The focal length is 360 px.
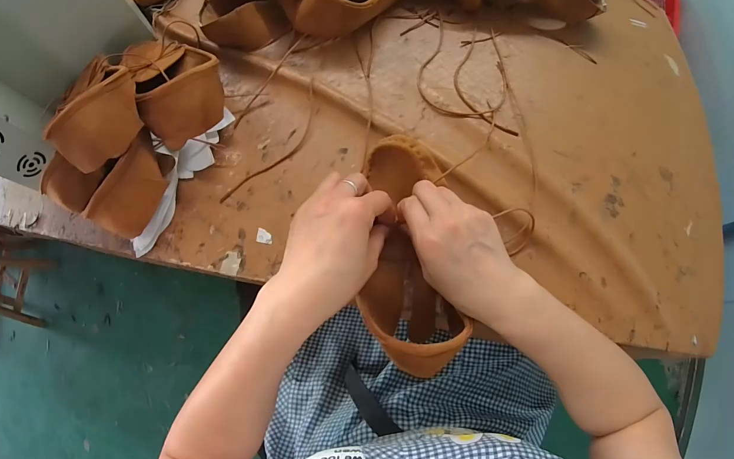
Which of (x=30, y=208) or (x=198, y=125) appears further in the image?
(x=30, y=208)

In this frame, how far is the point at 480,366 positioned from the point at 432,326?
0.434 feet

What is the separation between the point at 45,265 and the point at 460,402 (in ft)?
5.235

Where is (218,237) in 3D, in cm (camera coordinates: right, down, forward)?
(-16.1, 0.6, 37.0)

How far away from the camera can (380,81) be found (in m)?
0.402

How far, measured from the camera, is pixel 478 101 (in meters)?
0.395

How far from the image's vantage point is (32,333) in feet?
3.285

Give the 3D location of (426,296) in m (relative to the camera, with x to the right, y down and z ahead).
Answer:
(0.059, 0.065, 0.348)

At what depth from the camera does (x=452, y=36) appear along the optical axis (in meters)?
0.416

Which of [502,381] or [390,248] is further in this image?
[502,381]

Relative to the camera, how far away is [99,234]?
37.5 cm

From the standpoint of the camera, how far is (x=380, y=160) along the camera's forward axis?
13.79 inches

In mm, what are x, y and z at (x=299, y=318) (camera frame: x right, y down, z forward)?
(-49, 64, 254)

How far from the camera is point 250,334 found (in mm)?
258

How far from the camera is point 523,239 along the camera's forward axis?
0.355 metres

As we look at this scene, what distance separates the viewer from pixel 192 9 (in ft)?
1.458

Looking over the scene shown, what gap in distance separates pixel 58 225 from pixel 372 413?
0.499 metres

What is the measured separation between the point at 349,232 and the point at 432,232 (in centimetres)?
6.7

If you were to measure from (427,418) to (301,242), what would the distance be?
0.815 feet

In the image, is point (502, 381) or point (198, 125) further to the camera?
point (502, 381)

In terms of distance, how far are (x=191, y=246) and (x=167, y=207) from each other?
53 mm
